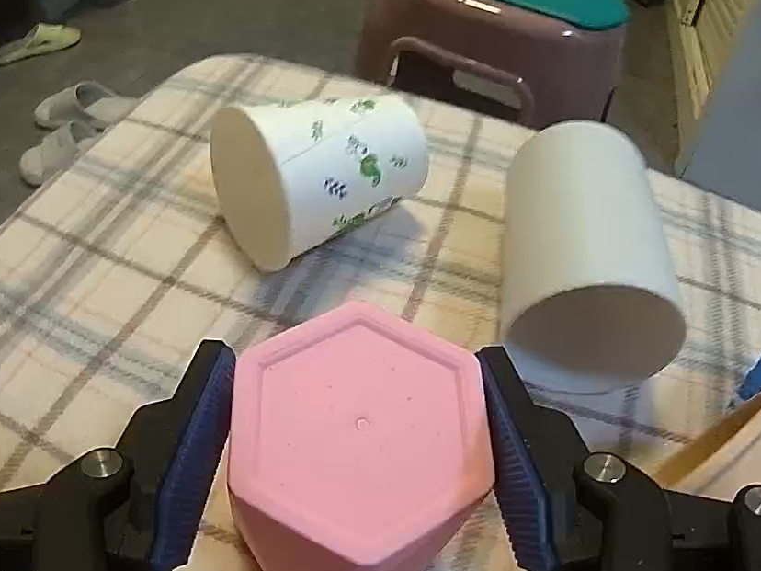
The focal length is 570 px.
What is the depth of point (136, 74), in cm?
128.5
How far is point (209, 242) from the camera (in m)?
0.257
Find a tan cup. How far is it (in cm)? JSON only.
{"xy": [755, 444], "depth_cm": 10.8}
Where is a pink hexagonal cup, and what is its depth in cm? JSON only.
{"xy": [361, 449], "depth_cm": 9.3}
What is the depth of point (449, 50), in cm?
64.8
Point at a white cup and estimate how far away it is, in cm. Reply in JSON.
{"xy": [300, 175], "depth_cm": 21.0}
